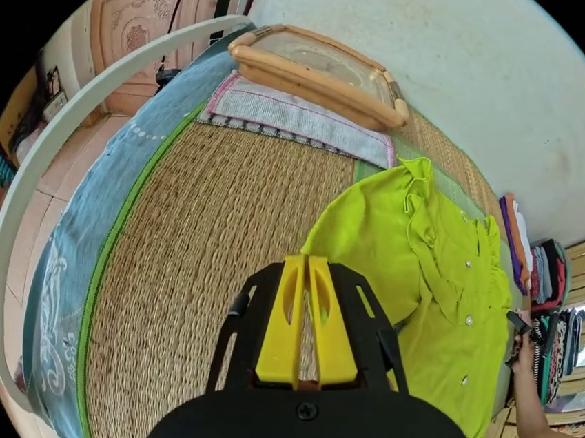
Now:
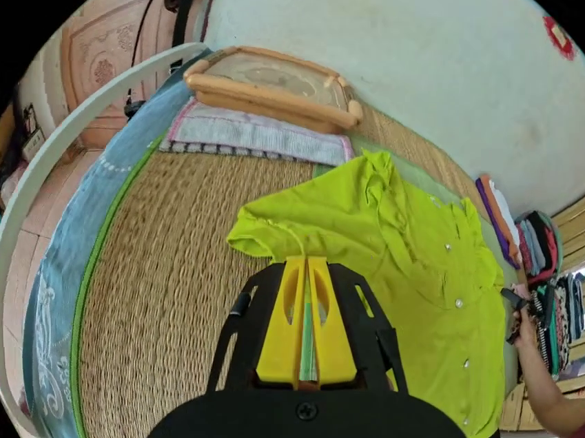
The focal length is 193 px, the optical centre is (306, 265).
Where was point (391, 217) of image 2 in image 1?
[424, 229]
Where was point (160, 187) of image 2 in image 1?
[197, 161]
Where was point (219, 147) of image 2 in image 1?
[262, 126]
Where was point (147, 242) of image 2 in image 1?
[179, 219]
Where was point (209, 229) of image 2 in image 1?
[247, 214]
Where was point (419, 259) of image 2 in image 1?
[443, 274]
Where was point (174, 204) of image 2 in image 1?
[211, 181]
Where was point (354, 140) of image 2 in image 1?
[395, 139]
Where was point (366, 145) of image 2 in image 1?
[406, 147]
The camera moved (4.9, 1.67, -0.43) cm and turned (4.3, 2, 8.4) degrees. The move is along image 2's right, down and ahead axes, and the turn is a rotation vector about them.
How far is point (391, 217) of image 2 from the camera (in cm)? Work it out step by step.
Same point in image 1: (424, 229)
Lens distortion: too large to triangulate
Estimated depth: about 41.1 cm
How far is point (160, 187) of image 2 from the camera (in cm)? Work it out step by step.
Same point in image 1: (197, 161)
Lens distortion: too large to triangulate
Estimated depth: about 27.5 cm
